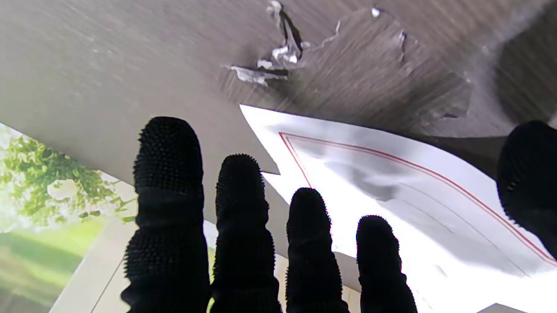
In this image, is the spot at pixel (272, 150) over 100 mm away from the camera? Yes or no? yes
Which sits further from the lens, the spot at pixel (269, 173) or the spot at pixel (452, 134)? spot at pixel (269, 173)
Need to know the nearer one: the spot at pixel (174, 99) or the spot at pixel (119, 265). spot at pixel (174, 99)
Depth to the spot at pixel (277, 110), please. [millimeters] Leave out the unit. 134
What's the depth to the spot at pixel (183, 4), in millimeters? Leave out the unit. 103
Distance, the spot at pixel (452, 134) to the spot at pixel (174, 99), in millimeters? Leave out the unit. 125
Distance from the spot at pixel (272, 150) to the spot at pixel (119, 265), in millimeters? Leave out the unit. 397
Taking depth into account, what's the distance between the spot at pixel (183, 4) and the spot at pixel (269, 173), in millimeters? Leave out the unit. 117
